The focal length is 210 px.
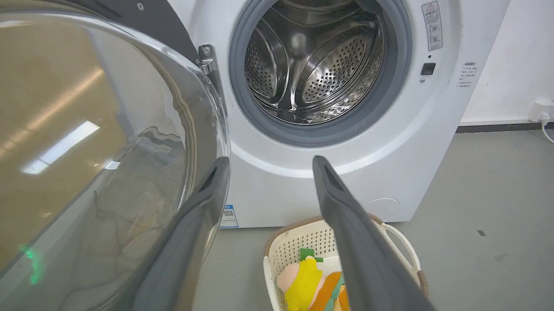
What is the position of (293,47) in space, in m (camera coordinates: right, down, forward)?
(0.063, -0.344, 0.713)

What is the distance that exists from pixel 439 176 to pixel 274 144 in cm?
73.4

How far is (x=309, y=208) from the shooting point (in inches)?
23.33

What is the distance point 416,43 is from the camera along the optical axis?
365mm

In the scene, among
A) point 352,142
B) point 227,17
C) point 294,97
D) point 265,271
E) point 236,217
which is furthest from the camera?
point 294,97

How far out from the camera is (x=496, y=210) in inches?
26.31

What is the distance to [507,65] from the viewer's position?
83.1 cm

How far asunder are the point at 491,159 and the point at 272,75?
996mm

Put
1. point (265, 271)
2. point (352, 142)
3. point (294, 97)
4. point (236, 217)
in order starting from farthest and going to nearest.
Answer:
point (294, 97) > point (236, 217) > point (352, 142) > point (265, 271)

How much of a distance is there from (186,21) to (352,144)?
0.407 meters

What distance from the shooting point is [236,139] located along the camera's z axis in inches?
18.95

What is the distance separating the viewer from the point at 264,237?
0.657 metres

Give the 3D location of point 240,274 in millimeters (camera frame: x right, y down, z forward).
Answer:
(-93, 343, 574)

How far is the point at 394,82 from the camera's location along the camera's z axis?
404mm

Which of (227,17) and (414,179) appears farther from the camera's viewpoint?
(414,179)

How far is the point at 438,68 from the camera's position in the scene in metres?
0.386

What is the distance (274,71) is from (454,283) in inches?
31.79

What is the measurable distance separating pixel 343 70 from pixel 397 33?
1.101 ft

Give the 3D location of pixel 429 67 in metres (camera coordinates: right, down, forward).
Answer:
(0.289, -0.153, 0.386)

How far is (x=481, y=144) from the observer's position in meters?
0.954

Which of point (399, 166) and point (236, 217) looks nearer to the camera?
point (399, 166)

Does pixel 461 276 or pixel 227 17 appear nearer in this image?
pixel 227 17

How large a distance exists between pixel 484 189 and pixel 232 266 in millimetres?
924
